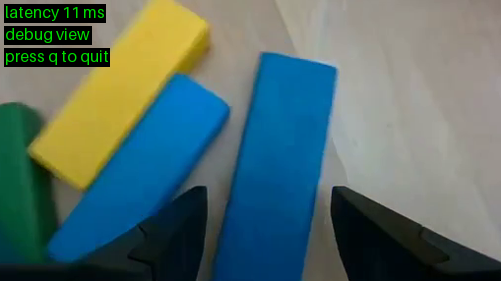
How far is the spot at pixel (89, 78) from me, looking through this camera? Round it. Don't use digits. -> eleven centimetres
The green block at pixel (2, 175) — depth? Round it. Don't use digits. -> ten centimetres
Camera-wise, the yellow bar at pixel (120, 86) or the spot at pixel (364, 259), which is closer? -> the spot at pixel (364, 259)
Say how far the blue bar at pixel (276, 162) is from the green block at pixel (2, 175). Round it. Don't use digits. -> nine centimetres
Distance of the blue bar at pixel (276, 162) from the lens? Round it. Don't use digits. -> eleven centimetres
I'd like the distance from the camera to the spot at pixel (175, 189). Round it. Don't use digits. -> eleven centimetres
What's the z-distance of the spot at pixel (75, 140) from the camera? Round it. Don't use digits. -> eleven centimetres
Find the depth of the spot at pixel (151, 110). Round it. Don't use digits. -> eleven centimetres
